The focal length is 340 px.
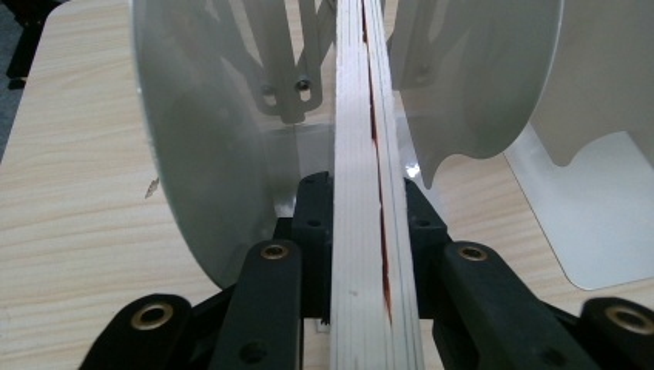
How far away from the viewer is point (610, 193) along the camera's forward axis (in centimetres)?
20.7

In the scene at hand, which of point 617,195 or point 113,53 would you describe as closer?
point 617,195

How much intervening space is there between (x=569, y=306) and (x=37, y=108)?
1.264ft

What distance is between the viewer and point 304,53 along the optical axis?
189 mm

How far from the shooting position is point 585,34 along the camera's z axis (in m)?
0.160

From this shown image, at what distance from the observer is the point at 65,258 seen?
0.674 ft

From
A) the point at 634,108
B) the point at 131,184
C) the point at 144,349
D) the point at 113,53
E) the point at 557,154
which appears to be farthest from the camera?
the point at 113,53

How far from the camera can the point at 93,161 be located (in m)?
0.235

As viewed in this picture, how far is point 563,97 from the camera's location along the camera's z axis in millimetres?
182

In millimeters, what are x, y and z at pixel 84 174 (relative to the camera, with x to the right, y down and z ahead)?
(-169, -7, 230)

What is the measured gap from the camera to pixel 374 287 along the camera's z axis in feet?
0.212

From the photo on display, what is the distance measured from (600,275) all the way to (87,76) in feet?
1.264

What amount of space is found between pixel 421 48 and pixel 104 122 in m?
0.231

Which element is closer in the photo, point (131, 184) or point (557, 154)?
point (557, 154)

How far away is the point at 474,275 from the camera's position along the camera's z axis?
67 mm

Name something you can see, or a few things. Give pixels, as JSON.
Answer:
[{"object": "metal rack", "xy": [209, 145]}]

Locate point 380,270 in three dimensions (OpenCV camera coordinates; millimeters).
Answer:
(11, 17, 67)

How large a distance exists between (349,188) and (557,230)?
0.180m
